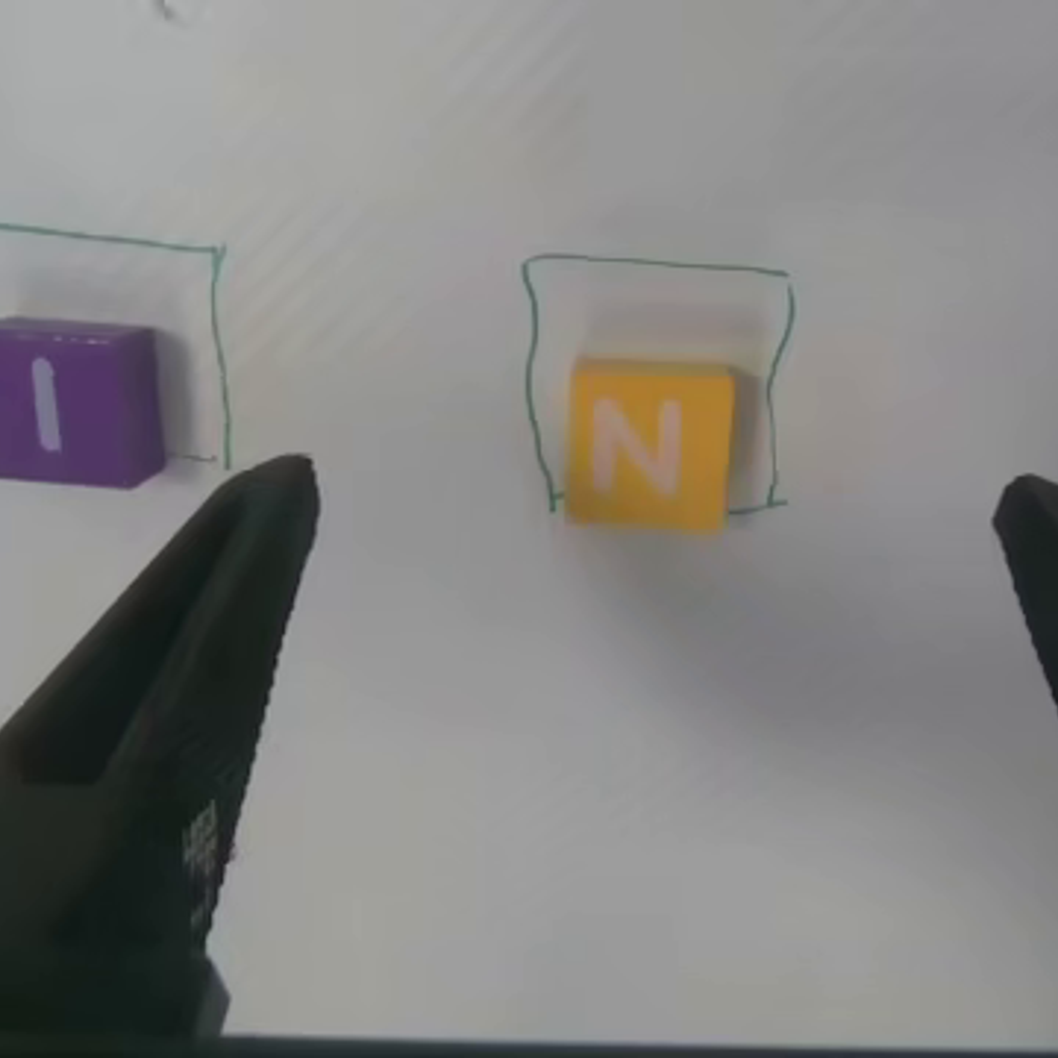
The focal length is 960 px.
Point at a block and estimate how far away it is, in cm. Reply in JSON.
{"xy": [63, 377], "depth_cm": 17.5}
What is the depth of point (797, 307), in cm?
17.8
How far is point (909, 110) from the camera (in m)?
0.166
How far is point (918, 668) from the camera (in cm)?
20.2
